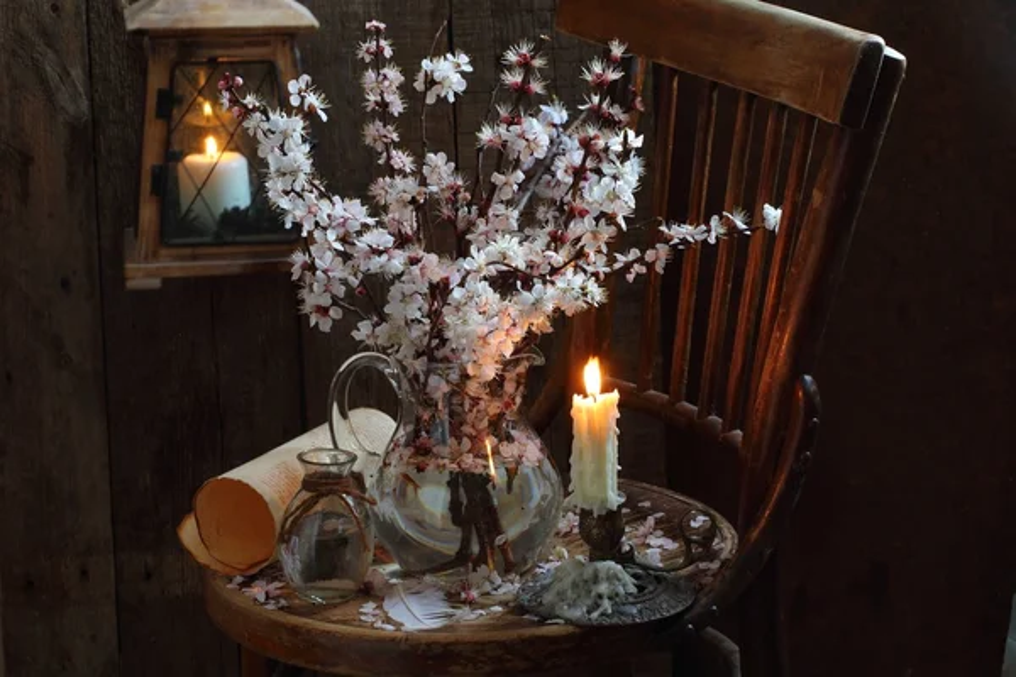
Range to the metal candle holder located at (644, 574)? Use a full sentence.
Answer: The metal candle holder located at (644, 574) sits 1.48 metres from the camera.
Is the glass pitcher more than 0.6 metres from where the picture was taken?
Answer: Yes
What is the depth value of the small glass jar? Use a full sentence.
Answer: The small glass jar has a depth from the camera of 1.48 metres.
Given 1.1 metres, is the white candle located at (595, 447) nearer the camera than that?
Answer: No
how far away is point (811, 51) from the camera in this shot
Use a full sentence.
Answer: From where the picture was taken, point (811, 51) is about 1.48 metres away.
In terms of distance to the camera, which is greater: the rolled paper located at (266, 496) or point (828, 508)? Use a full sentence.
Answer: When the rolled paper located at (266, 496) and point (828, 508) are compared by camera distance, the farther is point (828, 508).
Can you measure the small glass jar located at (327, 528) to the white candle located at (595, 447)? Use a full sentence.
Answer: Taking depth into account, the small glass jar located at (327, 528) and the white candle located at (595, 447) are 0.19 metres apart.
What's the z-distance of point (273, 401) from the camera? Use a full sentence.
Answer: Point (273, 401) has a depth from the camera of 1.93 metres.
